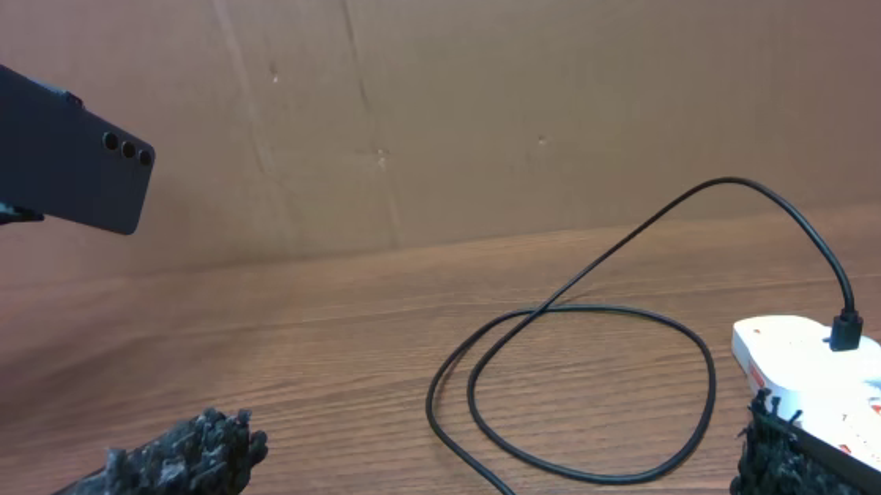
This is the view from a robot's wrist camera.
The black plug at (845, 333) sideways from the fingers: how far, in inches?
7.5 inches to the right.
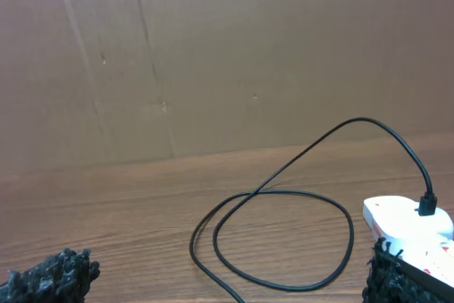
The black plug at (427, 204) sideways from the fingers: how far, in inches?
7.5 inches to the right.
